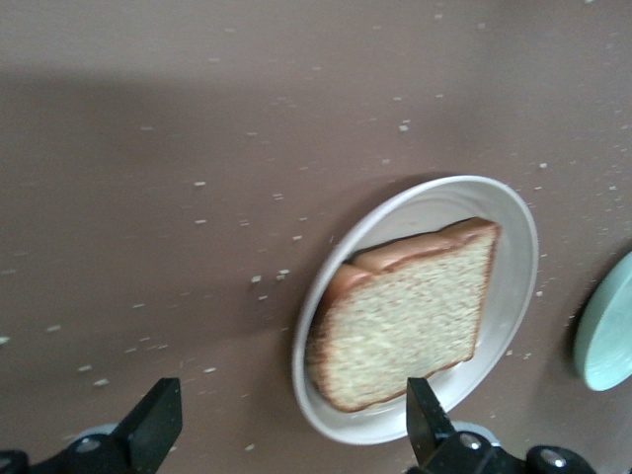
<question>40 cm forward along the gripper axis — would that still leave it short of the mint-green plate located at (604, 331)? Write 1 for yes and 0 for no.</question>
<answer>0</answer>
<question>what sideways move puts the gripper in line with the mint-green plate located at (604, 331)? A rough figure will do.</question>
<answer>Looks like 35 cm to the right.</answer>
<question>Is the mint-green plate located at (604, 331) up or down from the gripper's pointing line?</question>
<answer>It's down.</answer>
